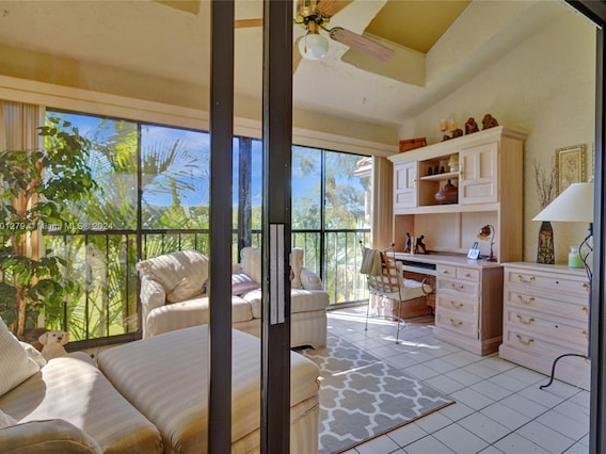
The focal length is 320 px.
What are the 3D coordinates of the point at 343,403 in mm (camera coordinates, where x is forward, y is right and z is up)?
(2147, 275, -1198)

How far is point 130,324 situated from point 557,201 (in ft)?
8.98

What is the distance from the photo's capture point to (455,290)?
319 centimetres

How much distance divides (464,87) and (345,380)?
3610 millimetres

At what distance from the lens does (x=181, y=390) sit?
2.72 feet

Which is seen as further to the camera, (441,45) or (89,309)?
(441,45)

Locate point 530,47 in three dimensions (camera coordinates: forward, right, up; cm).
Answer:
(315, 234, 184)

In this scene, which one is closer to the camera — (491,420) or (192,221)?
(192,221)

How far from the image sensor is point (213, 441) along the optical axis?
682mm

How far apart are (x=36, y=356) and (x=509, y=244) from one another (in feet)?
11.8

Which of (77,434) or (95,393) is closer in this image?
(77,434)

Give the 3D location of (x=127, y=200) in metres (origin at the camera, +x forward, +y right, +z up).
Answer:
(0.76, -0.41, 0.06)

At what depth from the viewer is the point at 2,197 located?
0.69 metres

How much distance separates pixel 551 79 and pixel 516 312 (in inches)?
89.7

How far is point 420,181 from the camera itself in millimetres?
4017

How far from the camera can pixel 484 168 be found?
3188mm

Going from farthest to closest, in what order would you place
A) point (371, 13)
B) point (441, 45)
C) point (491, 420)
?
1. point (441, 45)
2. point (371, 13)
3. point (491, 420)

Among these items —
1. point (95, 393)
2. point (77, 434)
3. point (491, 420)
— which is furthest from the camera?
point (491, 420)

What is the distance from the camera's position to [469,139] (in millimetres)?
3297

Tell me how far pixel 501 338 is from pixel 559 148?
191cm

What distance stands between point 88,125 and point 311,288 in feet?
8.93

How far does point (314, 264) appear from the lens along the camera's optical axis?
14.4 ft

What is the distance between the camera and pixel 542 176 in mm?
3055
